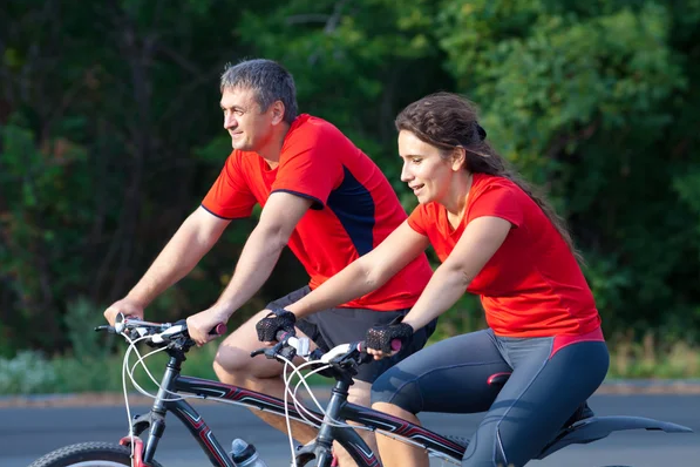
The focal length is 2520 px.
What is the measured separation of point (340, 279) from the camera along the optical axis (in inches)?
337

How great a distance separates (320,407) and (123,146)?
35463 mm

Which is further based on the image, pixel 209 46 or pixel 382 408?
pixel 209 46

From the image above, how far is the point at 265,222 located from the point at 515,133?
25945 millimetres

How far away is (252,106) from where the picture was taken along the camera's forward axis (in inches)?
362

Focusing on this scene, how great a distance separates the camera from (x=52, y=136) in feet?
133

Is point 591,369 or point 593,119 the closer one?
point 591,369

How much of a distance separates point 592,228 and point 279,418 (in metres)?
34.2

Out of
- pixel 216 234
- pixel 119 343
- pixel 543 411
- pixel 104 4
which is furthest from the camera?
pixel 104 4

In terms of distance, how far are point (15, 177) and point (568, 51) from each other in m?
8.74

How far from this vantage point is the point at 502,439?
7.94m

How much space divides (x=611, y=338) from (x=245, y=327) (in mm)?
27704

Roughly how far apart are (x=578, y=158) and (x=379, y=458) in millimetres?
32461

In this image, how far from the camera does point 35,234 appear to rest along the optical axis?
38811mm

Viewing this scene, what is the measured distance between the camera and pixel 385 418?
8.09 metres

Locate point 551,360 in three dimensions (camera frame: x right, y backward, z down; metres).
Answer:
(0.65, -8.08, 0.41)

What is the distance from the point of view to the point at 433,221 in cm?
841

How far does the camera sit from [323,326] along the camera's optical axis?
989 centimetres

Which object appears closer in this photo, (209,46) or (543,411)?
(543,411)

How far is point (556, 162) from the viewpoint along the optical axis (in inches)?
1427

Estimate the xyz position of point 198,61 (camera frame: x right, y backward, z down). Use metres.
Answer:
(-2.60, -43.41, -2.96)

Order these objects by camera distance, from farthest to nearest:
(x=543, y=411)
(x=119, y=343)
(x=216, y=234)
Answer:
(x=119, y=343) → (x=216, y=234) → (x=543, y=411)

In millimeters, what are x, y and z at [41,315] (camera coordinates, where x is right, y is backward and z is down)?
(-4867, -39780, 1286)
